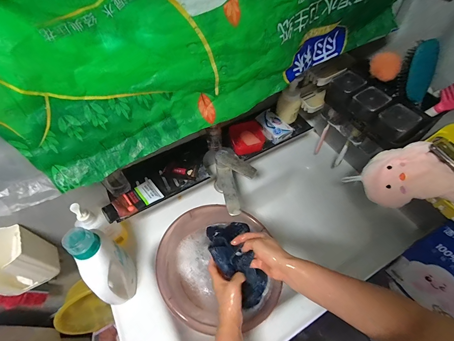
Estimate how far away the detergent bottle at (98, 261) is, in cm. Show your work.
Endpoints: (71, 228), (131, 298)
True span ≈ 19.8 cm
Span in pixels = √((131 − 71)² + (298 − 228)²) = 92 px
Focal length ≈ 240 px
Distance from the camera = focal length × true span / span in pixels = 240 × 19.8 / 92 = 51.7 cm
